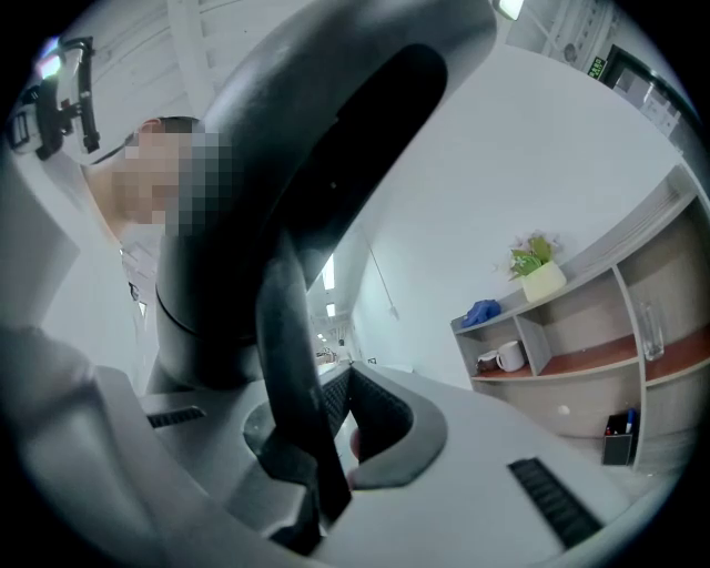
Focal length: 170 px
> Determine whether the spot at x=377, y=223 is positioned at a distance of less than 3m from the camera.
yes
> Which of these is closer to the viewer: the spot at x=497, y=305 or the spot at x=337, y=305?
the spot at x=497, y=305
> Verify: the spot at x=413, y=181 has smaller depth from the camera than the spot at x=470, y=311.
no
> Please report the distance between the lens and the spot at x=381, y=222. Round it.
approx. 1.6m
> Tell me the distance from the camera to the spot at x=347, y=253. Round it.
approx. 2.6m
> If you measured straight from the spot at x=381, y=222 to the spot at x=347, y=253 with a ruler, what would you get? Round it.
approx. 1.1m
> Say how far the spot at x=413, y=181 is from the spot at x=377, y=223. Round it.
approx. 0.7m
